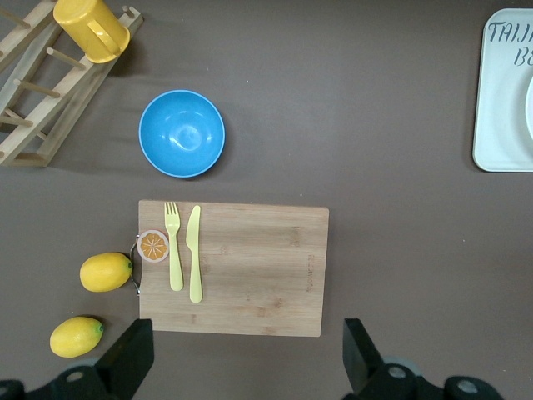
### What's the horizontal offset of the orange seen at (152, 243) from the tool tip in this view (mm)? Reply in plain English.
193 millimetres left, roughly.

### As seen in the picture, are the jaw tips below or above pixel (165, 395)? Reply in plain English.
In the picture, the jaw tips are above pixel (165, 395).

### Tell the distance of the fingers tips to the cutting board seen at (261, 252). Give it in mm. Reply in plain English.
That's about 404 millimetres.

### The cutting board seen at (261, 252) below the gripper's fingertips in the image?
No.

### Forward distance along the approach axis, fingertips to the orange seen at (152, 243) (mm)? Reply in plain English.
About 395 millimetres along the axis.

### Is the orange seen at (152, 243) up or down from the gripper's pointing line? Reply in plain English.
In the gripper's frame, the vertical direction toward the orange seen at (152, 243) is down.

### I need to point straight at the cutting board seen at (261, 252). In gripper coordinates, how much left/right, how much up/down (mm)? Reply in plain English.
Move the gripper 3 millimetres left and 58 millimetres down.

